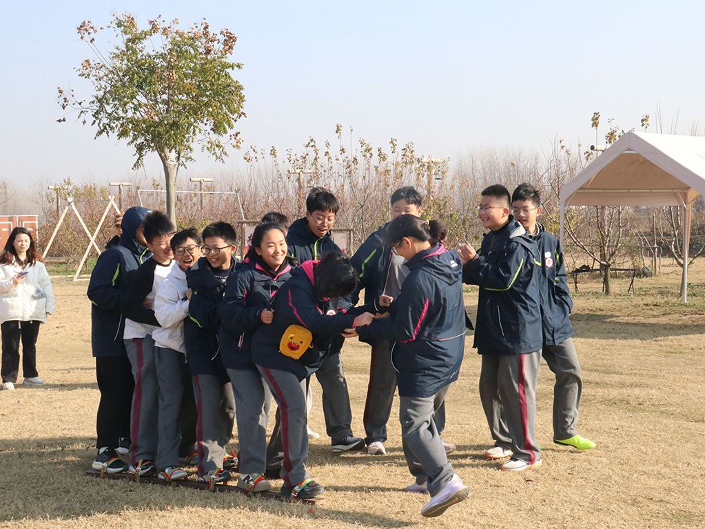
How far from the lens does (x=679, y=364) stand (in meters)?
7.55

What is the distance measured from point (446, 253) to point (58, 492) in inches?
99.7

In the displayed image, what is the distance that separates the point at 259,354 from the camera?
3.67 m

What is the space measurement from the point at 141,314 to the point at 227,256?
0.64 meters

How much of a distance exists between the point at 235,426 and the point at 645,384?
12.5ft

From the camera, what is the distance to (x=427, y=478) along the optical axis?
12.5 feet

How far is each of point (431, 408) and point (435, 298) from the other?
56 cm

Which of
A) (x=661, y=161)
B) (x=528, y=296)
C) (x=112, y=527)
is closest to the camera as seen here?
(x=112, y=527)

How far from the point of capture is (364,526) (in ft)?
11.1

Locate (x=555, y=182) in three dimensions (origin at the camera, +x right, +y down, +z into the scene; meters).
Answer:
(5.73, -2.32, 19.80)

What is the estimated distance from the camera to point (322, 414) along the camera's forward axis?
225 inches

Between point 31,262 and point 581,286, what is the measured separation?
12558 mm

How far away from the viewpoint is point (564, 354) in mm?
4493

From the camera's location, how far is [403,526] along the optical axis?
3.39 meters

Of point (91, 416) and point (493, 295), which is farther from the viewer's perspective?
point (91, 416)

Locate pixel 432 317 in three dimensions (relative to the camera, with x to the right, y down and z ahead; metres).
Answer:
(0.40, 0.26, 3.46)

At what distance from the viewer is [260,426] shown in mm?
3814

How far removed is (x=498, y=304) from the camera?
4.18m

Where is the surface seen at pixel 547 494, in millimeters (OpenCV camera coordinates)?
(1051, 1240, 3770)

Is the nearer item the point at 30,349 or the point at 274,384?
the point at 274,384

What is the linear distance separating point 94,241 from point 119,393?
14727 mm

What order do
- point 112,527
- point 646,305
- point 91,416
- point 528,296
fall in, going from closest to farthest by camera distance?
point 112,527
point 528,296
point 91,416
point 646,305

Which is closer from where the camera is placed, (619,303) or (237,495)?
(237,495)
